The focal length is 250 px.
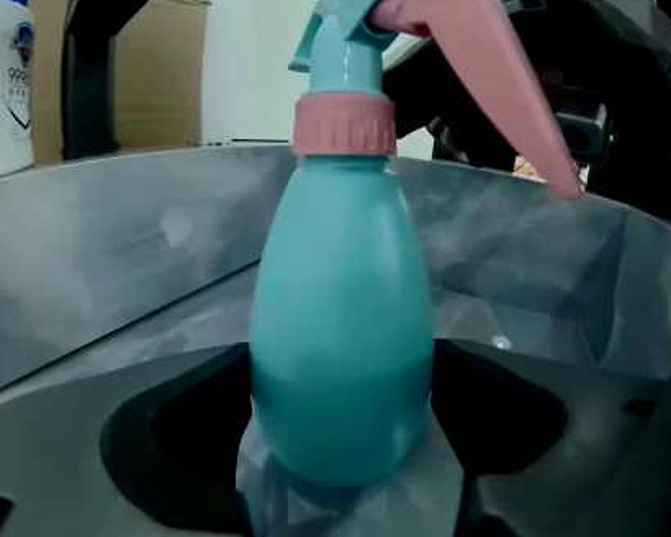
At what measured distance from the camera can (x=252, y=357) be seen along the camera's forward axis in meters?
0.08

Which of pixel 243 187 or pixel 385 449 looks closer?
pixel 385 449

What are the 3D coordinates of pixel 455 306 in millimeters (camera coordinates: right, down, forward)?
(114, 40, 225)

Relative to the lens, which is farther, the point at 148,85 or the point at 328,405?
the point at 148,85

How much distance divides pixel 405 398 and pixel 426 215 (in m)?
0.19

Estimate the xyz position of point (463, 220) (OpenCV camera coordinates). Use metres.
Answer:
(0.119, -0.042, 0.210)

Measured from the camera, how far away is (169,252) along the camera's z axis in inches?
7.40

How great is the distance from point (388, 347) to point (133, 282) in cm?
20.3

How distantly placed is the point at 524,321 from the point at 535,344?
3.0 centimetres

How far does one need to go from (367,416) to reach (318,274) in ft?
0.15

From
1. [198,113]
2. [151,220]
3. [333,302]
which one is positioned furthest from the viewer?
[198,113]

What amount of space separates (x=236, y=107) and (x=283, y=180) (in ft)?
0.56

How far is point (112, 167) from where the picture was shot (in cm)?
12.4

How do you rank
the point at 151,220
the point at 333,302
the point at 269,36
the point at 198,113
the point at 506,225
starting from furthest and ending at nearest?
the point at 269,36, the point at 198,113, the point at 506,225, the point at 151,220, the point at 333,302

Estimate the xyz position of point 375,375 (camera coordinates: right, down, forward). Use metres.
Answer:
(0.011, 0.030, 0.067)

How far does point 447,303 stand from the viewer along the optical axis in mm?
230

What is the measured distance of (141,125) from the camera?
8.56 inches

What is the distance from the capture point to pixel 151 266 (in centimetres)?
17.8

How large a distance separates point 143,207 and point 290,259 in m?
0.16

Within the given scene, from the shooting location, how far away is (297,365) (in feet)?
0.23

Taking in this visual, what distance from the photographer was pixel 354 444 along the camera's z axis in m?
0.07

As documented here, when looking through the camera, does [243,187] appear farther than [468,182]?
Yes

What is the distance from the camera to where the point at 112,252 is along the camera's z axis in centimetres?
14.6
